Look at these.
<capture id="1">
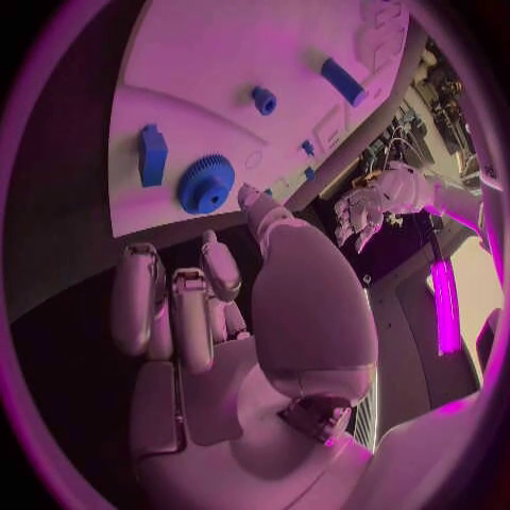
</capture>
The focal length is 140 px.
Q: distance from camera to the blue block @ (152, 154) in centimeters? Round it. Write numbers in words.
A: Six centimetres.
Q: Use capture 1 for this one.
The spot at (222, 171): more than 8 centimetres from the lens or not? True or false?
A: True.
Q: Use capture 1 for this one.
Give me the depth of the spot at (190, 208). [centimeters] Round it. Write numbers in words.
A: Thirteen centimetres.
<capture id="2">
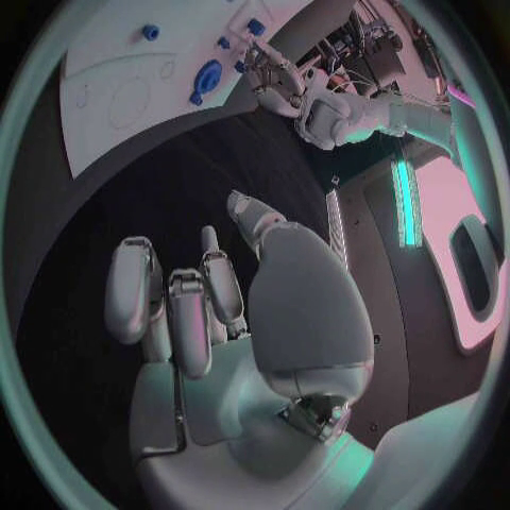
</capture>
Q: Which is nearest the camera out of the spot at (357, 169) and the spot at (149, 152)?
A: The spot at (149, 152).
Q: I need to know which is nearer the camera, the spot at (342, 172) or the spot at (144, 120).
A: The spot at (144, 120).
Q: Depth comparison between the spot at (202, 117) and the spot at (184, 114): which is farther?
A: The spot at (202, 117).
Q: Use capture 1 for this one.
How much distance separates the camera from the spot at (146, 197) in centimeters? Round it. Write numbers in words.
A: Ten centimetres.
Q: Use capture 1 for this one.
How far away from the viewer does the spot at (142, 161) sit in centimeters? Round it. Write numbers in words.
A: Six centimetres.
